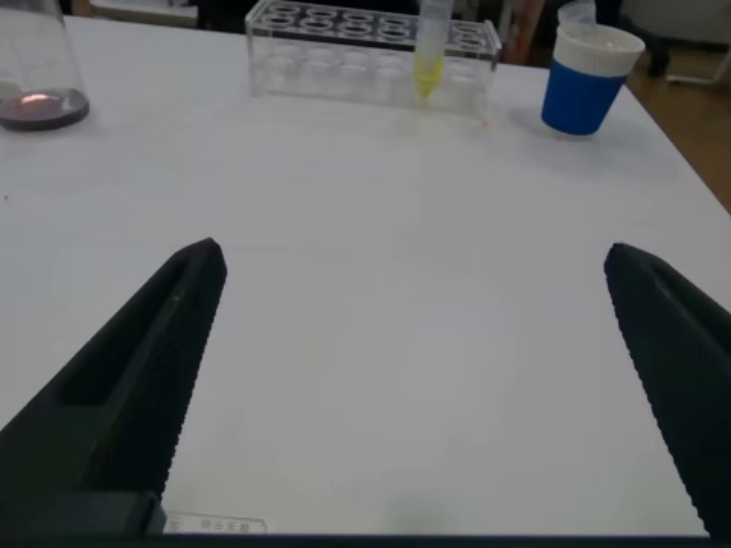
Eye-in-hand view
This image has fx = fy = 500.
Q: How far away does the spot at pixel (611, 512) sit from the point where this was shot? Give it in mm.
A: 222 mm
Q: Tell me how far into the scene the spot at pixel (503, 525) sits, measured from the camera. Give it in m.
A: 0.214 m
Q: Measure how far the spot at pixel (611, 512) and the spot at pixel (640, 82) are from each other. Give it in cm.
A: 297.0 cm
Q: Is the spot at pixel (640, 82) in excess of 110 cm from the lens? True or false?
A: True
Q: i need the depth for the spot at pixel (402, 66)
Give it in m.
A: 0.491 m
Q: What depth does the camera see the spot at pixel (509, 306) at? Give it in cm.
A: 31.4 cm
